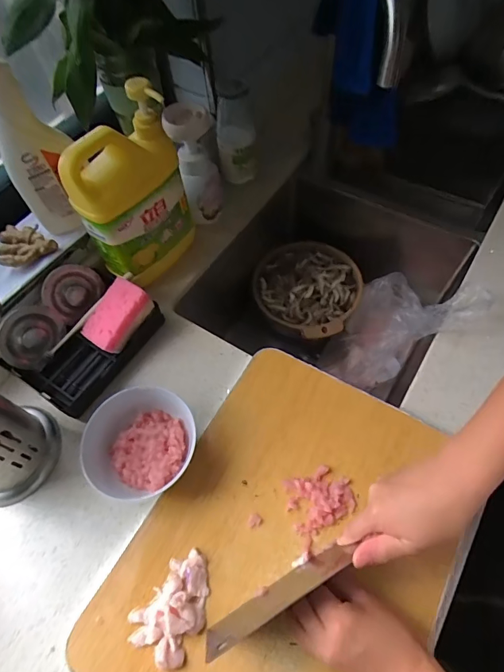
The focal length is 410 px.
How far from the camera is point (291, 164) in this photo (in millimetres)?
812

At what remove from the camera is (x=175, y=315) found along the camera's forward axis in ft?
1.923

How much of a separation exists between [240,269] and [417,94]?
519mm

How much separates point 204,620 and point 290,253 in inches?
24.79

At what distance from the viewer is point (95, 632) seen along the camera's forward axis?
0.396 metres

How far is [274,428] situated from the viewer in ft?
1.633

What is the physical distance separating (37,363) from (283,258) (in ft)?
1.618

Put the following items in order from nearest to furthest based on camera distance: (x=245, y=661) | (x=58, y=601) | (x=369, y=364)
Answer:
1. (x=245, y=661)
2. (x=58, y=601)
3. (x=369, y=364)

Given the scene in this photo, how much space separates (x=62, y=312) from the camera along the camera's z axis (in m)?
0.562

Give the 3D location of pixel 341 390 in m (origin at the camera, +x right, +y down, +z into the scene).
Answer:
(0.112, 0.068, 0.507)

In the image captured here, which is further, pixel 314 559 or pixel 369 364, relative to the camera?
pixel 369 364

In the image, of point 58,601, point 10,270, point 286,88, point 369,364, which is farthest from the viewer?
point 286,88

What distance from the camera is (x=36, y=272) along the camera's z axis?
1.767 ft

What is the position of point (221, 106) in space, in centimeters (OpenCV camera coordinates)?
(-4.7, -36.0, 63.6)

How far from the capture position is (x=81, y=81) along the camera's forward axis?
20.38 inches

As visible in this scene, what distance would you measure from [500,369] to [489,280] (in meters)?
0.148

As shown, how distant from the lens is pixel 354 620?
33.6cm

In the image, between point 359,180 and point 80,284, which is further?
point 359,180

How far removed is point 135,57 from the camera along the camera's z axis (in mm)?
541

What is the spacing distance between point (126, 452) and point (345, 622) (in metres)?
0.272

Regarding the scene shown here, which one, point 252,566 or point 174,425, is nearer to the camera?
point 252,566

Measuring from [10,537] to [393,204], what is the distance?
2.495ft

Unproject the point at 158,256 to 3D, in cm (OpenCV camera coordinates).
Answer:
(-13.6, -11.5, 58.6)
